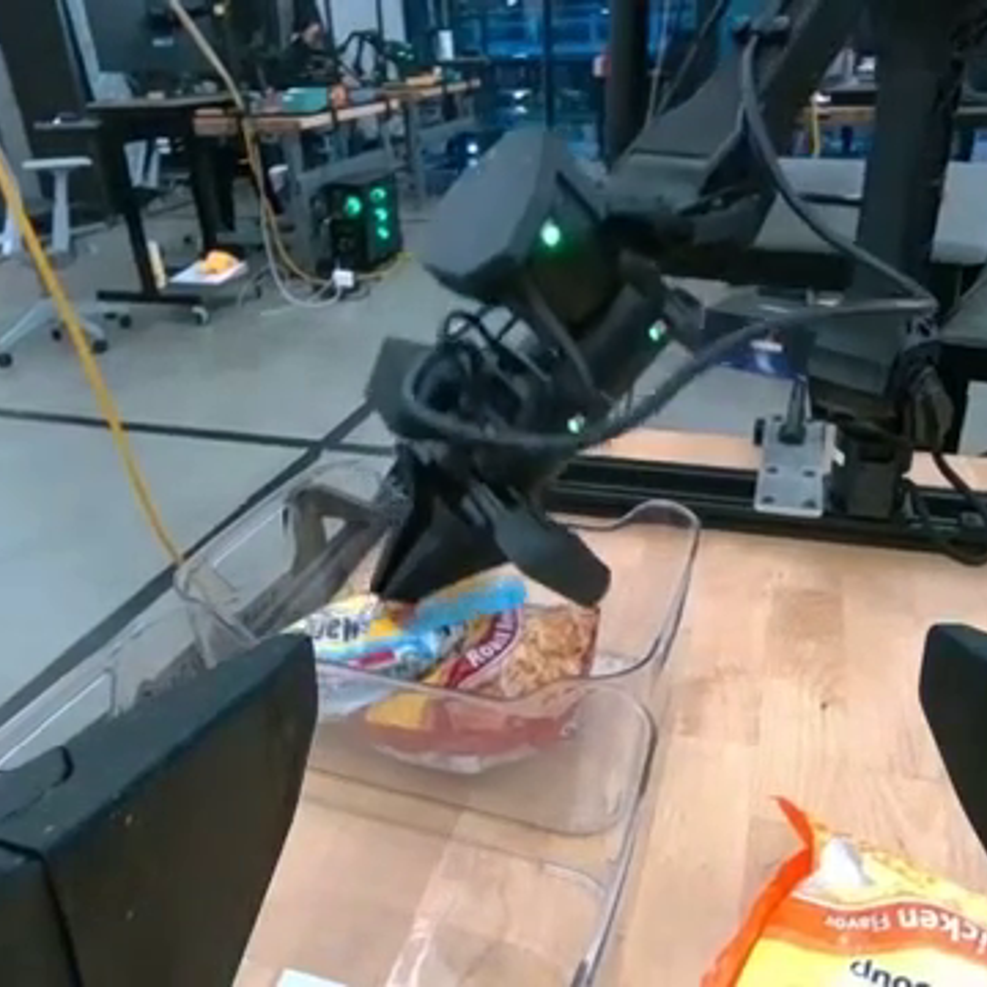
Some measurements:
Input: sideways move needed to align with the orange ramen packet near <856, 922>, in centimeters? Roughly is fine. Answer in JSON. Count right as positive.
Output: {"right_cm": 11}
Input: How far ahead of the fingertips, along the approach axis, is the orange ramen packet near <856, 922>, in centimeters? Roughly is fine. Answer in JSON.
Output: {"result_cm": 16}
